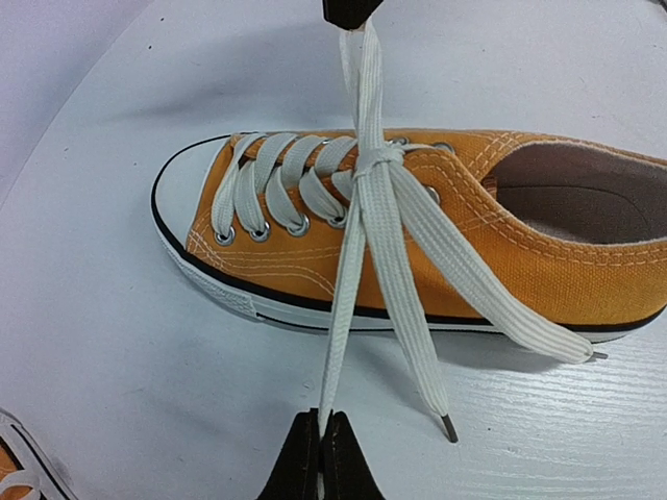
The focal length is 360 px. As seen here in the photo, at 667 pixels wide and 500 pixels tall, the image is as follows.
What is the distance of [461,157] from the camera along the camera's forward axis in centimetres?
10.2

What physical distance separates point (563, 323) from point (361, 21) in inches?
5.81

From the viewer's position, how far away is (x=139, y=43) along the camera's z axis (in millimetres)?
365

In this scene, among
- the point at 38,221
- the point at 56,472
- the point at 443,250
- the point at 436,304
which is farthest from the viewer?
the point at 38,221

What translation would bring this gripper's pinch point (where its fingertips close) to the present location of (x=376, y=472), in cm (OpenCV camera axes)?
(2.1, 4.2, 3.1)

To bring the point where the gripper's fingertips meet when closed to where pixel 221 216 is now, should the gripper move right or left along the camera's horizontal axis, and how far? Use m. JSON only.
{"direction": "left", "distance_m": 0.043}

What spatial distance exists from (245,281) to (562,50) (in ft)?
0.877

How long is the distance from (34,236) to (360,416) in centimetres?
31.5

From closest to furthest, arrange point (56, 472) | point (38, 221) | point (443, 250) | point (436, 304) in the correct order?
1. point (443, 250)
2. point (436, 304)
3. point (56, 472)
4. point (38, 221)

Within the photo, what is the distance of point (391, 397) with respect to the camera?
0.137 meters

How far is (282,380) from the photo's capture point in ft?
0.495

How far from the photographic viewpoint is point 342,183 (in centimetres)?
11.9

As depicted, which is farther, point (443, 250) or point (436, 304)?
point (436, 304)

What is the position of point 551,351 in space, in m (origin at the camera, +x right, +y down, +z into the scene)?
(0.079, 0.037, 0.102)

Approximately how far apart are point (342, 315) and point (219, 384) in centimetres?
9.1

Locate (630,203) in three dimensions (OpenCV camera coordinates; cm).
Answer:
(12.0, -1.6, 10.3)

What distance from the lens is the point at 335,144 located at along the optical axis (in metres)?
0.126

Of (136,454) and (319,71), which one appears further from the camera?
(319,71)

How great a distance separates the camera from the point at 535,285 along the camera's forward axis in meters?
0.099

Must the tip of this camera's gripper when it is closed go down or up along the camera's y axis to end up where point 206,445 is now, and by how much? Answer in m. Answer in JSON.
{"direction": "down", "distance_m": 0.045}

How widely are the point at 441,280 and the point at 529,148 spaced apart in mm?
53

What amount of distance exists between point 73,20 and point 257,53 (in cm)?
37.6

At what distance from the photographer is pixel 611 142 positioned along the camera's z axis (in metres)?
0.157

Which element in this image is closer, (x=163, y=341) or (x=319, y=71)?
(x=163, y=341)

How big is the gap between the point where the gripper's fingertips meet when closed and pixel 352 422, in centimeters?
5.0

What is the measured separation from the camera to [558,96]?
179 millimetres

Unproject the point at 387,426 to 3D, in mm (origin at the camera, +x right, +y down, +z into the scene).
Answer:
(26, 76, 132)
